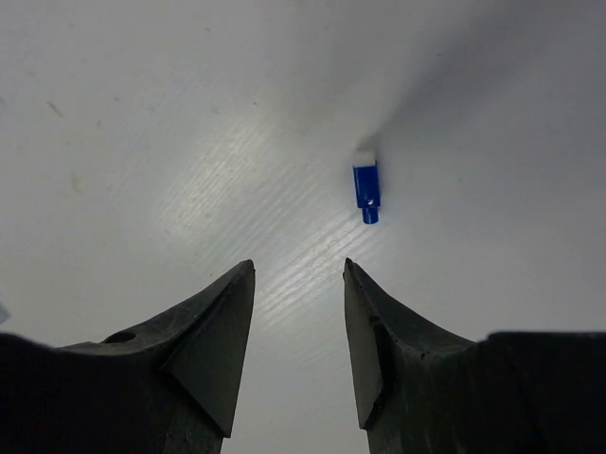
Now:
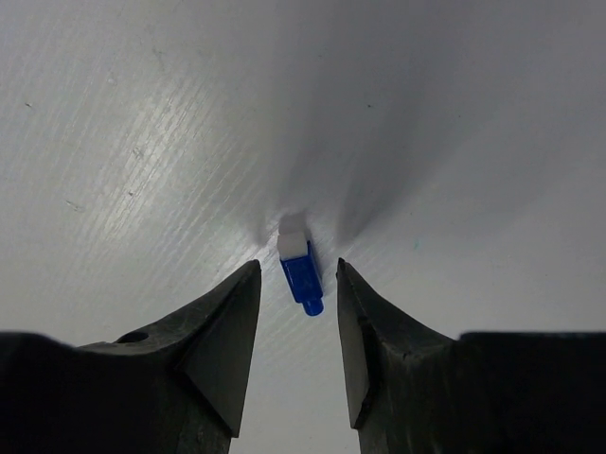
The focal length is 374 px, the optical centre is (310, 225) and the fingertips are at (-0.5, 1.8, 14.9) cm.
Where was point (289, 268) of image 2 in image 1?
[358, 174]
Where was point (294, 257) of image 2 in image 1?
[363, 166]
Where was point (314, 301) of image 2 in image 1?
[372, 209]
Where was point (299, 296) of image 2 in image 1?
[361, 202]
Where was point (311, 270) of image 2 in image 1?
[376, 181]
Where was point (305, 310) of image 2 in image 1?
[363, 218]
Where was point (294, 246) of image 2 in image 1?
[364, 158]
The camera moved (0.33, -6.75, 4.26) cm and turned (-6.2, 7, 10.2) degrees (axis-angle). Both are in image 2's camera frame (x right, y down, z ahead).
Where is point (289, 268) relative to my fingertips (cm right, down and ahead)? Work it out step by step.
In image 1: (358, 174)
Lens distortion: small
Corrected for the turn = (358, 174) rotated by (6.2, -7, -10.2) degrees = (299, 129)
Shift in y = 129 - 268 = -139 px
Pixels from centre = 129 - 225 = -96 px
Depth = (focal length * move down - pixels from centre * move ahead) / shift = (374 * (-6.75) - (-96) * 4.26) / (-139) = (-2524.5 - (-408.96)) / (-139) = -2115.54 / (-139) = 15.2 cm
Right of the camera = (x - centre x) * depth / focal length = (289 - 310) * 15.2 / 374 = -0.9 cm
Down from the camera = (y - centre y) * depth / focal length = (268 - 225) * 15.2 / 374 = 1.7 cm
Offset = (right, down, depth) - fingertips = (-0.9, 1.7, 15.2) - (-0.5, 1.8, 14.9) = (-0.4, -0.1, 0.3) cm
Between the fingers? yes
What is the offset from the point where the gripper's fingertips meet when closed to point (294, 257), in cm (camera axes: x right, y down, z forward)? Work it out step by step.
In image 1: (363, 166)
Lens distortion: small
Corrected for the turn = (363, 166) rotated by (6.2, -7, -10.2) degrees = (303, 120)
Shift in y = 120 - 257 = -137 px
Pixels from centre = 120 - 225 = -105 px
Depth = (focal length * move down - pixels from centre * move ahead) / shift = (374 * (-6.75) - (-105) * 4.26) / (-137) = (-2524.5 - (-447.3)) / (-137) = -2077.2 / (-137) = 15.2 cm
Right of the camera = (x - centre x) * depth / focal length = (294 - 310) * 15.2 / 374 = -0.7 cm
Down from the camera = (y - centre y) * depth / focal length = (257 - 225) * 15.2 / 374 = 1.3 cm
Offset = (right, down, depth) - fingertips = (-0.7, 1.3, 15.2) - (-0.5, 1.8, 14.9) = (-0.2, -0.5, 0.3) cm
Between the fingers? maybe
